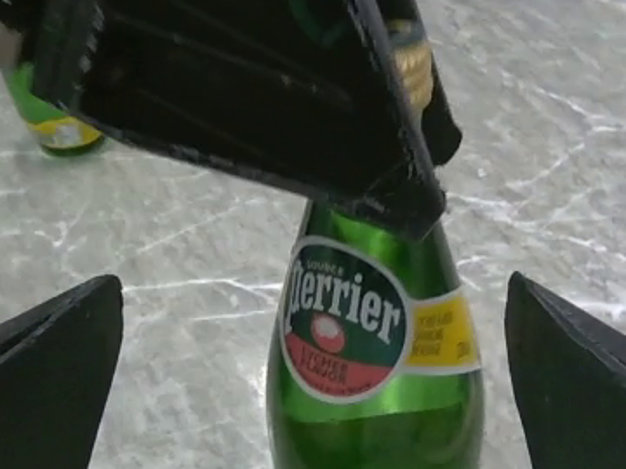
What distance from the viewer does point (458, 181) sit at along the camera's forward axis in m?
0.517

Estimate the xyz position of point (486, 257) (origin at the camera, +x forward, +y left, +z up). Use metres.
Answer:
(0.469, -0.119, -0.016)

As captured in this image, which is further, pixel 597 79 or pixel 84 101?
pixel 597 79

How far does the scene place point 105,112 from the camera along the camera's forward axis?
13.1 cm

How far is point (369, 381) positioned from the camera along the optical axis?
17.3cm

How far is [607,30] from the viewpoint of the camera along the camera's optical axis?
0.647 meters

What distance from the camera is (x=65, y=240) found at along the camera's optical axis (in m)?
0.492

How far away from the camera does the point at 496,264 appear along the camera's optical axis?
46.5cm

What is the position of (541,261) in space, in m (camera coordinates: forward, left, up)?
(0.466, -0.157, -0.018)

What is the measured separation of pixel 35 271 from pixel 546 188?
1.224 feet

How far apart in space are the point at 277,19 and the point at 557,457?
0.090 meters

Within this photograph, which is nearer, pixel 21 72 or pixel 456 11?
pixel 21 72

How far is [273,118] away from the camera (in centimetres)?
13.4

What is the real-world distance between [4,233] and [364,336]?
40.4 centimetres

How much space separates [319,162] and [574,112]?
1.606 feet

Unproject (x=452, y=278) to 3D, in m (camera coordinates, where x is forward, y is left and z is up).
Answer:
(0.179, -0.037, -0.012)

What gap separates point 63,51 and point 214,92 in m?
0.028

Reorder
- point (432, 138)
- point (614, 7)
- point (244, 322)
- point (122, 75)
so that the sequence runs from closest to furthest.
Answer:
point (122, 75) → point (432, 138) → point (244, 322) → point (614, 7)

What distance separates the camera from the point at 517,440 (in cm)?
38.3

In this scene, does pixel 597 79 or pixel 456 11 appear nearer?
pixel 597 79

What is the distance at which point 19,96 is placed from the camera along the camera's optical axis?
0.501 m

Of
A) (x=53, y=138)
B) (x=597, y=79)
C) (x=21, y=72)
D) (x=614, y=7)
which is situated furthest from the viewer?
(x=614, y=7)

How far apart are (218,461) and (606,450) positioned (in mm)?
319
